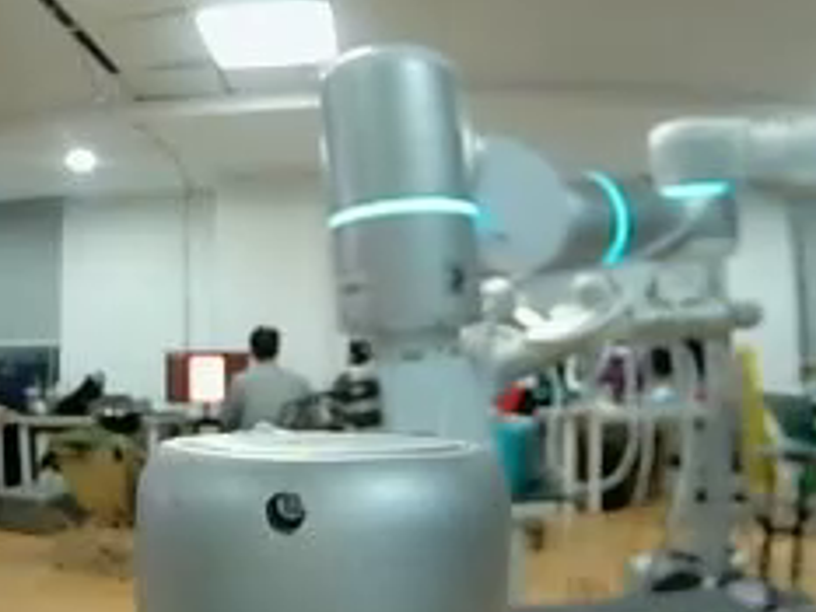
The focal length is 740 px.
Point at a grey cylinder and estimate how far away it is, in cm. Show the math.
Position in the image: (397, 148)
Endpoints: (331, 200), (470, 187)
Span in the image = sqrt((470 - 331)**2 + (200 - 187)**2) = 140 px
True span ~ 9.0 cm
Distance = focal length * true span / span in the image = 740 * 9.0 / 140 = 47.6 cm
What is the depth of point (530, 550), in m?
3.78
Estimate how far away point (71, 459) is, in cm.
364.5
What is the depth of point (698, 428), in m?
2.19
